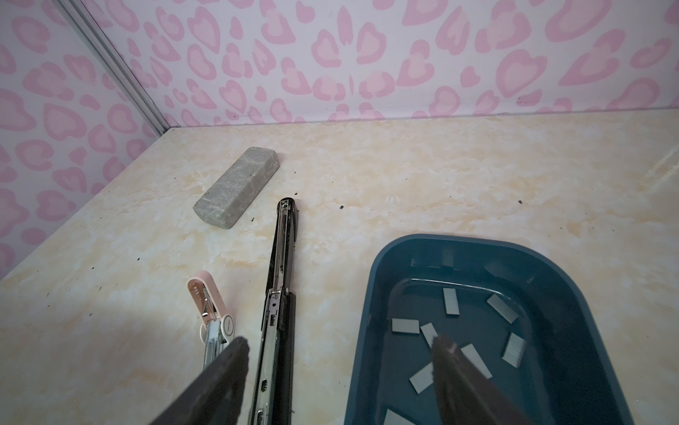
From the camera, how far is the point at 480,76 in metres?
0.44

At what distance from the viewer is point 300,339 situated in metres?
0.26

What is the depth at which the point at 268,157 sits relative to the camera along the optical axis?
0.43m

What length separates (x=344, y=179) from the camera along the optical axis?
16.17 inches

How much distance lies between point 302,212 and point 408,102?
32.4cm

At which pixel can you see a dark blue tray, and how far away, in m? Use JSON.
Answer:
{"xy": [370, 294], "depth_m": 0.210}

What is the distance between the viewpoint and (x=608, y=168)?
1.077 feet

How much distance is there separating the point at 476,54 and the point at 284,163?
0.39m

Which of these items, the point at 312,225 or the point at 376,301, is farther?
the point at 312,225

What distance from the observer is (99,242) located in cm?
42.6

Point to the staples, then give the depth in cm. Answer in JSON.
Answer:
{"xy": [451, 301], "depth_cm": 25.0}

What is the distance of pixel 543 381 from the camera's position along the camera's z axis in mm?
200

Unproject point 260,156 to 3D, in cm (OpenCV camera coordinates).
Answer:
(-14.3, -9.9, 44.1)

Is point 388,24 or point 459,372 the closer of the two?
point 459,372

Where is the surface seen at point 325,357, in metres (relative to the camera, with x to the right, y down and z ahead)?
(-0.012, 0.140, 0.247)

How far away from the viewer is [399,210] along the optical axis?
348mm

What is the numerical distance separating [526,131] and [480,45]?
15.8 cm

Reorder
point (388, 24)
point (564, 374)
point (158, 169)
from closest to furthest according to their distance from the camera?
point (564, 374) < point (388, 24) < point (158, 169)

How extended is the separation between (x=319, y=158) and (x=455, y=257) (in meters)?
0.30
